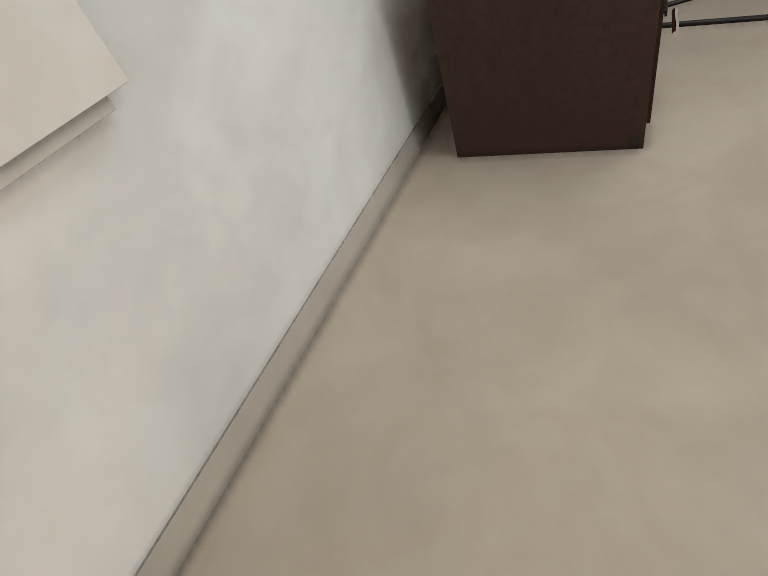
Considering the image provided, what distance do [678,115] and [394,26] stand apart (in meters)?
1.26

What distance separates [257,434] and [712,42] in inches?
107.01

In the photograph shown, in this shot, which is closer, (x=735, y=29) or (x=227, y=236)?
(x=227, y=236)

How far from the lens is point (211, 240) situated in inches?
46.90

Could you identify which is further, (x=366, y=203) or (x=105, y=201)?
(x=366, y=203)

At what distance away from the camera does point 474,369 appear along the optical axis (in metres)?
1.33

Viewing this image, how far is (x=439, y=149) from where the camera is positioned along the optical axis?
2.27 meters

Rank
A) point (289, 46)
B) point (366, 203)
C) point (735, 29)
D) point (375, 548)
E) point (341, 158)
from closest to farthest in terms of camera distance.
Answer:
point (375, 548) < point (289, 46) < point (341, 158) < point (366, 203) < point (735, 29)

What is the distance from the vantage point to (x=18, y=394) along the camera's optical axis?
0.83 metres

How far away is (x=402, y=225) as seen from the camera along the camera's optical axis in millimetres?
1918

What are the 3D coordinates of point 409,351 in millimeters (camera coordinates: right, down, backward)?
(81, 202, -1448)

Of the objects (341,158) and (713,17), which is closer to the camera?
(341,158)

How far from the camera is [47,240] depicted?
850mm

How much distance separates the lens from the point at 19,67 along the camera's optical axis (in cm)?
73.5

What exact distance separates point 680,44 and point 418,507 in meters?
2.56

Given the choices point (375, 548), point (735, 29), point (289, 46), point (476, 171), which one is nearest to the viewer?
point (375, 548)

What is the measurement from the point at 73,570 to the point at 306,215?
3.578ft

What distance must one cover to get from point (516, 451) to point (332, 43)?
4.705 ft

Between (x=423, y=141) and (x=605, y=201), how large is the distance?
100.5 cm

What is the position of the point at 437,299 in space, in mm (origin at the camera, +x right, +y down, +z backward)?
(184, 40, -1568)

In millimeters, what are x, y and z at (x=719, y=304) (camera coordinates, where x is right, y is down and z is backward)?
(924, 45, -1255)

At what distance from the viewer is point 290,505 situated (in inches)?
47.50

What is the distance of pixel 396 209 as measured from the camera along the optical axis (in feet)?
6.60
